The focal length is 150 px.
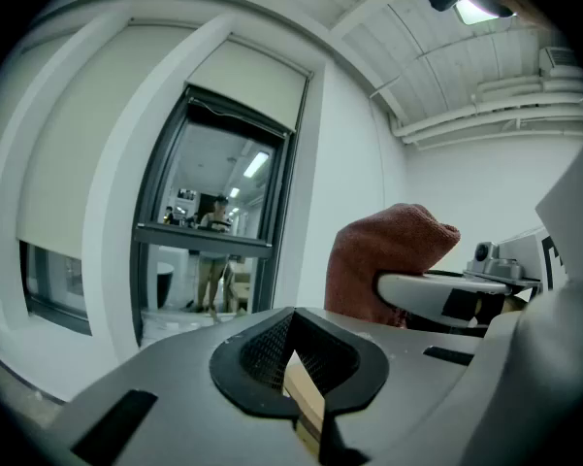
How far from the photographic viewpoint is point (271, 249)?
34.53 inches

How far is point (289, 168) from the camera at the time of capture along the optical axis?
2.884 ft

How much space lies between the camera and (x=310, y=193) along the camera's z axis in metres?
0.684

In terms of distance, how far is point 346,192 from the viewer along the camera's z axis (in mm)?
798

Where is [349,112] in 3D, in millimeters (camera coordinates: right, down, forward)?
(431, -900, 871)

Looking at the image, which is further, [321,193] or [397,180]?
[397,180]

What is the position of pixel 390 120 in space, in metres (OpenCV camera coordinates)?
(1.172, -1.337, 1.300)

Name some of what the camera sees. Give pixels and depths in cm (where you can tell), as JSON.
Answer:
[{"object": "cloth", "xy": [385, 250], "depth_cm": 10.3}, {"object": "glass", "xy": [214, 183]}]

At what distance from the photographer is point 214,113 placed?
684 mm

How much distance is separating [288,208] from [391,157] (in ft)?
3.996

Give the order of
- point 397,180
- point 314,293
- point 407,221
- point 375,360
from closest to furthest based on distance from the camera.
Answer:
point 375,360 → point 407,221 → point 314,293 → point 397,180

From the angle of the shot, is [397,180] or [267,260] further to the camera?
[397,180]

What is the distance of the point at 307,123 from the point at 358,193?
56.0 cm

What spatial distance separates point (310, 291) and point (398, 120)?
204.0cm

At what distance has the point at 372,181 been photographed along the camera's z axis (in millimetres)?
954

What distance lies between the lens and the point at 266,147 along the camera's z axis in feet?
3.366

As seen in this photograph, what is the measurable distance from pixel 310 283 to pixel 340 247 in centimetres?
59.9

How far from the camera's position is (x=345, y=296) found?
115 millimetres
